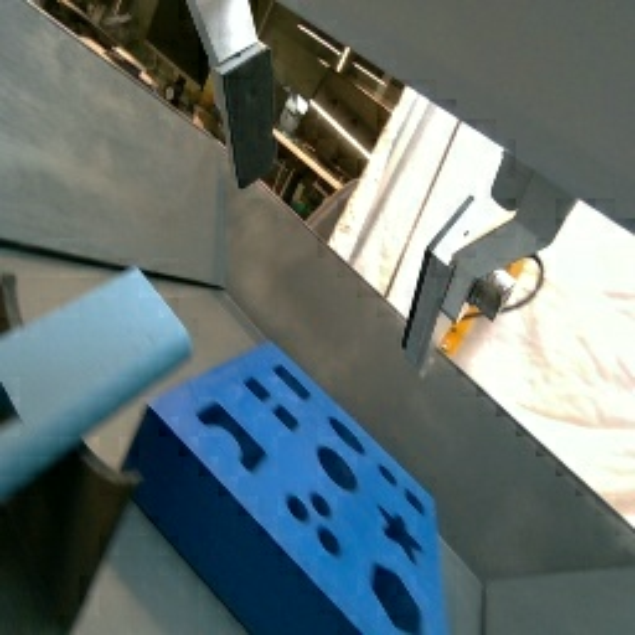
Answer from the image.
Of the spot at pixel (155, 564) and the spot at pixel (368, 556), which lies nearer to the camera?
The spot at pixel (155, 564)
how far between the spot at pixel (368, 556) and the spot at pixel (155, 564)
0.143 metres
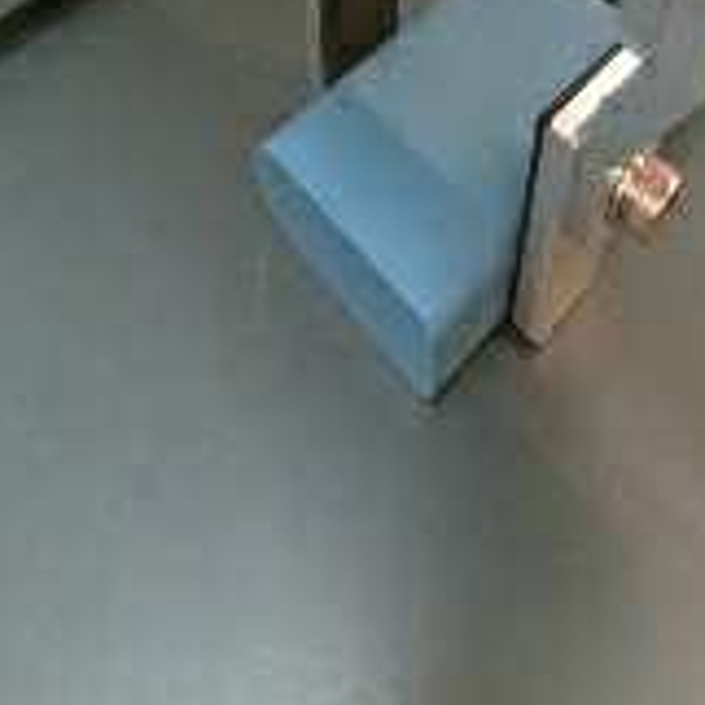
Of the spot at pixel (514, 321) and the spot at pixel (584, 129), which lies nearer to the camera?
The spot at pixel (584, 129)
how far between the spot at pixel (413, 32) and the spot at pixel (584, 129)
0.060 metres
